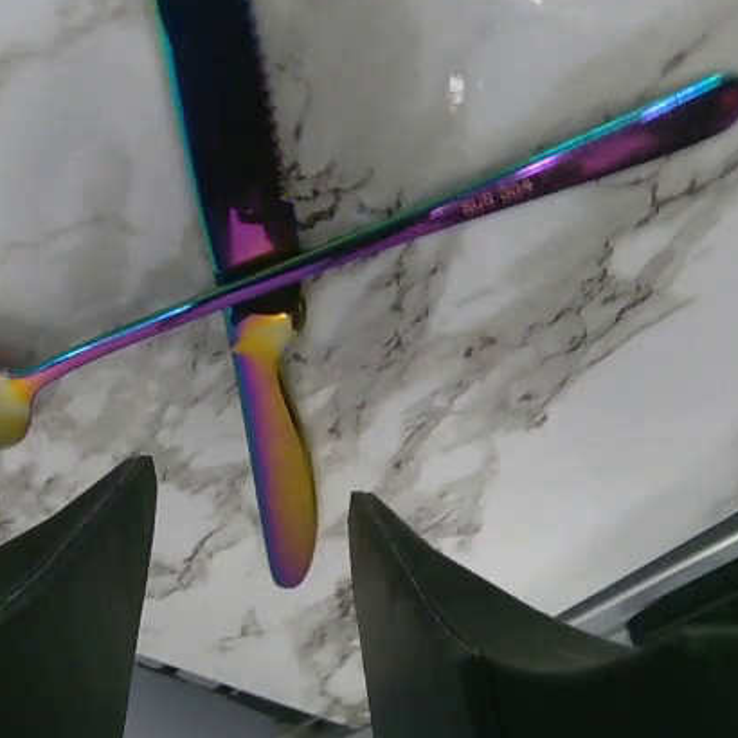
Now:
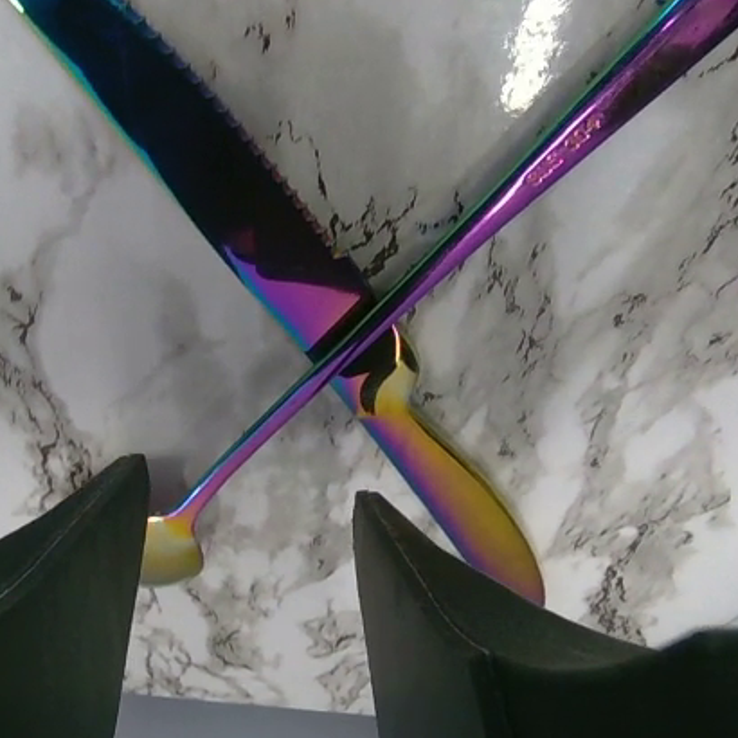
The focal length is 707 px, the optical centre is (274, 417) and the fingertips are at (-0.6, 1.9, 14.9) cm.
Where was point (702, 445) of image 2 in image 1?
[480, 479]
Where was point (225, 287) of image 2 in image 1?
[170, 180]
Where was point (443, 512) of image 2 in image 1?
[263, 467]
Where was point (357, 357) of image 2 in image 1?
[256, 296]
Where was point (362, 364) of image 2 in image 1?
[258, 305]
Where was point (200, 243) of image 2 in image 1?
[171, 129]
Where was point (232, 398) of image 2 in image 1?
[122, 289]
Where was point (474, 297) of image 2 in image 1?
[372, 286]
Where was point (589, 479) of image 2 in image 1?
[387, 478]
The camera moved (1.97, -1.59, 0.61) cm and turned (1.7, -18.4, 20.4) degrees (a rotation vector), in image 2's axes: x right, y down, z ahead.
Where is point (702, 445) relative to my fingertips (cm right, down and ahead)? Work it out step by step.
Same point in image 1: (480, 479)
Lens distortion: small
Without the rotation = (480, 479) rotated by (-1.7, 18.4, -20.4) degrees = (773, 378)
Parallax in x = 773 - 702 = 71 px
Pixels from centre = 773 - 274 = 499 px
Depth = (focal length * move right - pixels from centre * move ahead) / parallax = (707 * 1.97 - 499 * 0.61) / 71 = (1392.79 - 304.39) / 71 = 1088.4 / 71 = 15.3 cm
Right of the camera = (x - centre x) * depth / focal length = (702 - 274) * 15.3 / 707 = 9.3 cm
Down from the camera = (y - centre y) * depth / focal length = (445 - 417) * 15.3 / 707 = 0.6 cm
From the fingertips = (right, down, depth) - fingertips = (9.3, 0.6, 15.3) - (-0.6, 1.9, 14.9) = (9.9, -1.3, 0.4) cm
Would closing now pinch that exact spot? no
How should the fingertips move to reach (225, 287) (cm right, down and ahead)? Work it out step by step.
Same point in image 1: (170, 180)
Lens distortion: small
Without the rotation = (170, 180) rotated by (-1.7, 18.4, -20.4) degrees = (323, 216)
Parallax in x = 323 - 225 = 98 px
Pixels from centre = 323 - 274 = 49 px
Depth = (focal length * move right - pixels from centre * move ahead) / parallax = (707 * 1.97 - 49 * 0.61) / 98 = (1392.79 - 29.89) / 98 = 1362.9 / 98 = 13.9 cm
Right of the camera = (x - centre x) * depth / focal length = (225 - 274) * 13.9 / 707 = -1.0 cm
Down from the camera = (y - centre y) * depth / focal length = (287 - 417) * 13.9 / 707 = -2.6 cm
From the fingertips = (right, down, depth) - fingertips = (-1.0, -2.6, 13.9) - (-0.6, 1.9, 14.9) = (-0.4, -4.5, -1.0) cm
Would closing now pinch that exact spot? no
